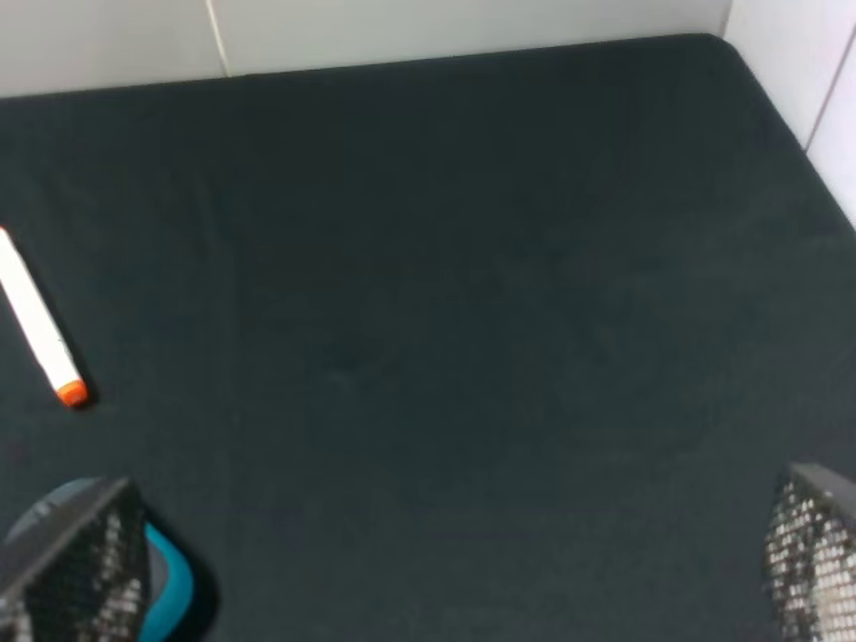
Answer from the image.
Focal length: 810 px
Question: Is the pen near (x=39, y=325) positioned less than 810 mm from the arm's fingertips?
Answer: Yes

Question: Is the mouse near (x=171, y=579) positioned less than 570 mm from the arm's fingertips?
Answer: Yes

